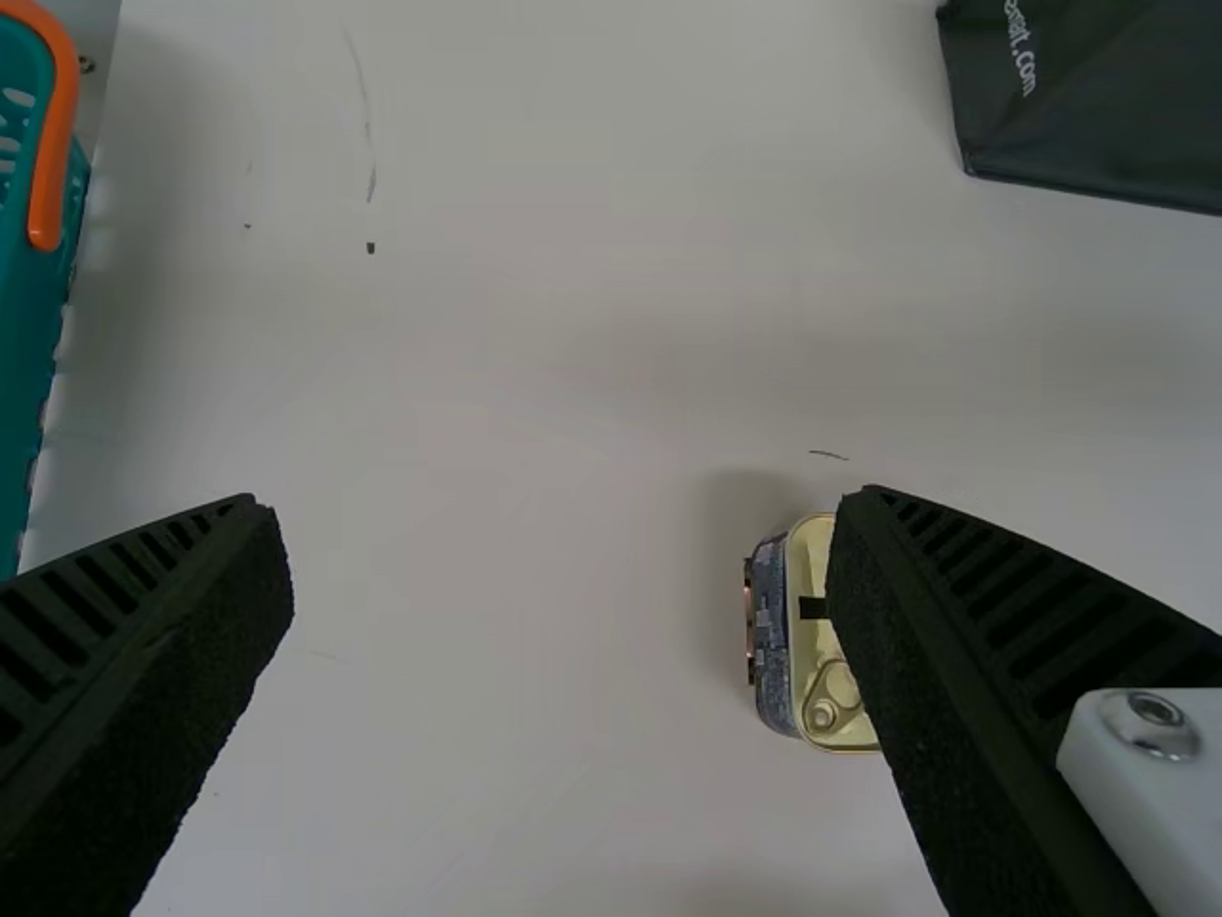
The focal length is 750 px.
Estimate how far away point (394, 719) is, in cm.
31.5
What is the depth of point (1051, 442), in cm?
43.2
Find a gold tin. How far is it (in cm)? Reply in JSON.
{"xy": [812, 640], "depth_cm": 31.2}
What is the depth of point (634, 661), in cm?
34.5
